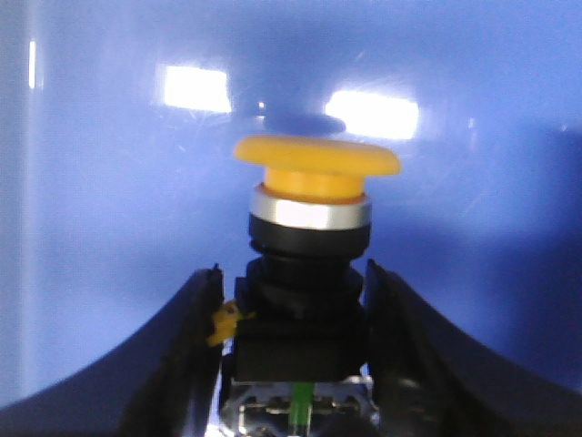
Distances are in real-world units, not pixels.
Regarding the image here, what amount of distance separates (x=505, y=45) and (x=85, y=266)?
0.17 meters

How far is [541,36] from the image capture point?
0.486ft

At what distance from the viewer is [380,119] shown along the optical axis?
156 mm

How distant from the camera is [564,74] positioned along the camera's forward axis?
15.0cm

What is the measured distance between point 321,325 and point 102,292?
0.332 feet

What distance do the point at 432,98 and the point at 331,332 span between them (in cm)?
9.2

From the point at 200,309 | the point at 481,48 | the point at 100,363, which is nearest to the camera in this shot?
the point at 100,363

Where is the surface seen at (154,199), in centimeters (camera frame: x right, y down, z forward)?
(-5.0, 0.1, 16.4)

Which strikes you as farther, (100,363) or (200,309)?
(200,309)

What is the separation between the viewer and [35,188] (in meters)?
0.16

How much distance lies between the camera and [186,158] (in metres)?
0.16

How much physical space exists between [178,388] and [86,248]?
0.10 metres

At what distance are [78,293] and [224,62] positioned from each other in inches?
3.96

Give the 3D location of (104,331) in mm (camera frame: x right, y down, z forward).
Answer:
(-72, 51, 172)

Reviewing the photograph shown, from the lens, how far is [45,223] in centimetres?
16.2

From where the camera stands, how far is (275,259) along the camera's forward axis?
107 mm

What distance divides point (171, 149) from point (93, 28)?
0.154 feet

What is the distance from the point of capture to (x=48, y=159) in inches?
6.16

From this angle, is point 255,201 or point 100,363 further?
point 255,201

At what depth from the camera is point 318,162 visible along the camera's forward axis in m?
0.10

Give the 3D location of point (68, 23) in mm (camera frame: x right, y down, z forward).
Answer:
(-74, -58, 149)

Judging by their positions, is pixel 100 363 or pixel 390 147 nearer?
pixel 100 363

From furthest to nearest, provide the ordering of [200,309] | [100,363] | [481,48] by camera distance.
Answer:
[481,48], [200,309], [100,363]
